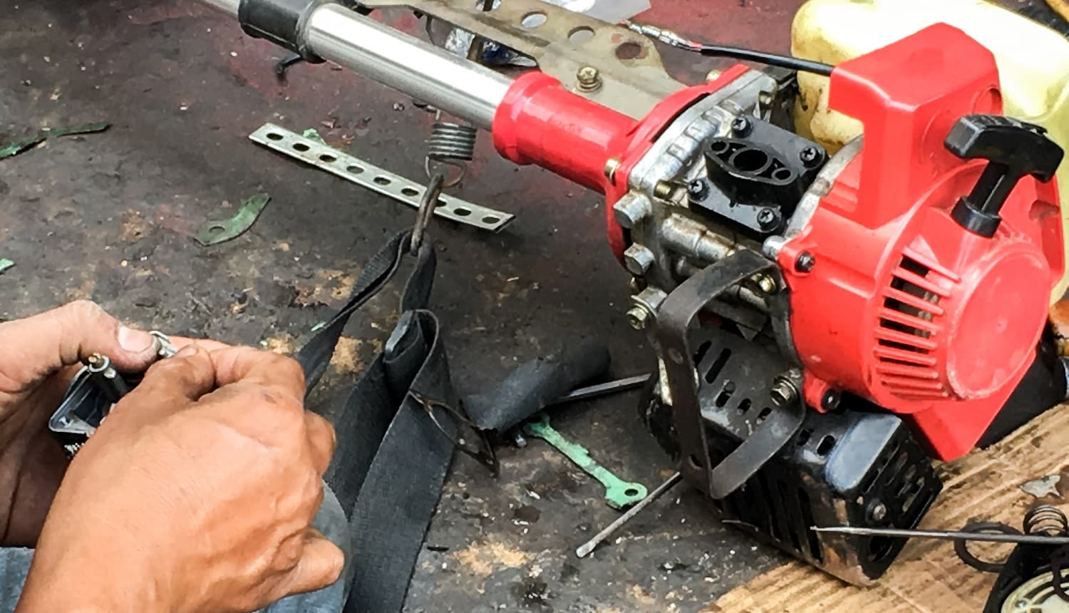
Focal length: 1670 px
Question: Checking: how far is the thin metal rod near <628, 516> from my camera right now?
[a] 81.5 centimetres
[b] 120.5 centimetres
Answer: [a] 81.5 centimetres

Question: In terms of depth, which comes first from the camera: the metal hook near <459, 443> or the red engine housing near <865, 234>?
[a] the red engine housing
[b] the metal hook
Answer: [a] the red engine housing

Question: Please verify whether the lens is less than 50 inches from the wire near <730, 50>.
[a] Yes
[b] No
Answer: [a] Yes

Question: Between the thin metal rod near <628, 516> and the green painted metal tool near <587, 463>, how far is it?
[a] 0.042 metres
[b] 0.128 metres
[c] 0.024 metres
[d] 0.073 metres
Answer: [a] 0.042 metres

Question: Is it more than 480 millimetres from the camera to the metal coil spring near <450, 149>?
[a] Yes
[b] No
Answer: [a] Yes

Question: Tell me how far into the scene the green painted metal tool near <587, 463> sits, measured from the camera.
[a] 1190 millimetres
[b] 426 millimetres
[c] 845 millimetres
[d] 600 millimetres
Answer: [c] 845 millimetres

